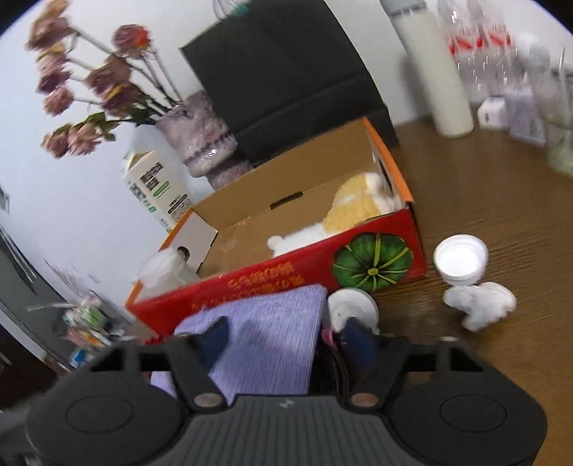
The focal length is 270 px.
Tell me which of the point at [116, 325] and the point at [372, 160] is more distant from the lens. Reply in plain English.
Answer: Between the point at [116, 325] and the point at [372, 160], the object deeper in the scene is the point at [116, 325].
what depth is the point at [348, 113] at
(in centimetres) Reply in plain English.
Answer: The image puts the point at [348, 113] at a depth of 35.0 cm.
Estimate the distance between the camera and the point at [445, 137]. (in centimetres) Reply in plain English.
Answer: The camera sees the point at [445, 137] at a depth of 30.9 cm.
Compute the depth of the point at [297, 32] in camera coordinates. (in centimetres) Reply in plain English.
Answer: The point at [297, 32] lies at roughly 27.4 cm from the camera.
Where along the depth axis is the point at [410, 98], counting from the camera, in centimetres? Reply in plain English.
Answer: The camera is separated from the point at [410, 98] by 39.0 cm.
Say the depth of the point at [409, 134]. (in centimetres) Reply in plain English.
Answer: The scene depth at the point at [409, 134] is 36.9 cm.
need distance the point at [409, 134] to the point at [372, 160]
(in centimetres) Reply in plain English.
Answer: From the point at [409, 134] to the point at [372, 160] it is 10.3 cm.
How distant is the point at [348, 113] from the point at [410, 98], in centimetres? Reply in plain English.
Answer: The vector from the point at [410, 98] to the point at [348, 113] has a length of 16.2 cm.
